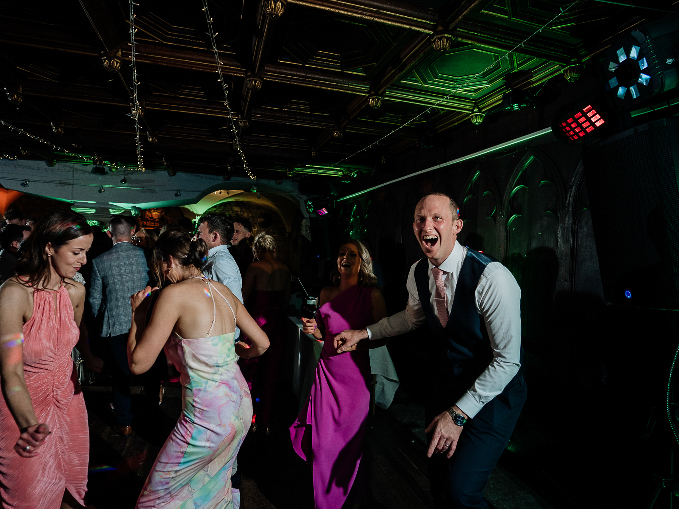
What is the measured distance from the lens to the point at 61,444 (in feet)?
5.44

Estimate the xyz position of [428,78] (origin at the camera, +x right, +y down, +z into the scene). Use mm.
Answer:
(824, -1645, 3361)

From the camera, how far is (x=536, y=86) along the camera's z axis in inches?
128

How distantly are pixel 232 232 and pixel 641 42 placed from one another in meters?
2.66

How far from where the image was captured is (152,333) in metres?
1.47

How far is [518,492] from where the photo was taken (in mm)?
2610

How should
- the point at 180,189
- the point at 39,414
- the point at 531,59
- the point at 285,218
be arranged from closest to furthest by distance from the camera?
the point at 39,414 < the point at 531,59 < the point at 180,189 < the point at 285,218

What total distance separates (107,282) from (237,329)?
1.26 m

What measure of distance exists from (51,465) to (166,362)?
266 cm

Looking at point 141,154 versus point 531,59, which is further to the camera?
point 141,154

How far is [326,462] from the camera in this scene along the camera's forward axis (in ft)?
6.95

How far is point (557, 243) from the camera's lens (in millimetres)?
3061

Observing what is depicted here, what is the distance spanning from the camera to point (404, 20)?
2421 mm

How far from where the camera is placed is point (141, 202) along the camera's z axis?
7.71 meters

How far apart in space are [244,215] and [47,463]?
10275 millimetres

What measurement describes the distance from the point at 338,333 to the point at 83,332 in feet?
4.93

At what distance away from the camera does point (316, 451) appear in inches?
84.0

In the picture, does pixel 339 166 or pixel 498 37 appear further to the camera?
pixel 339 166

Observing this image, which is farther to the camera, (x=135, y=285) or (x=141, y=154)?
(x=141, y=154)

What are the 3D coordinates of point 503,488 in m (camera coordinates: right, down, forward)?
(1.19, 1.71, 2.64)

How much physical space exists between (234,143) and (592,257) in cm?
492

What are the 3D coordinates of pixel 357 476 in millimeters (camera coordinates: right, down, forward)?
(102, 1327, 2135)

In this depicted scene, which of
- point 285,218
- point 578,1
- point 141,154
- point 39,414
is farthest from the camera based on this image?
point 285,218
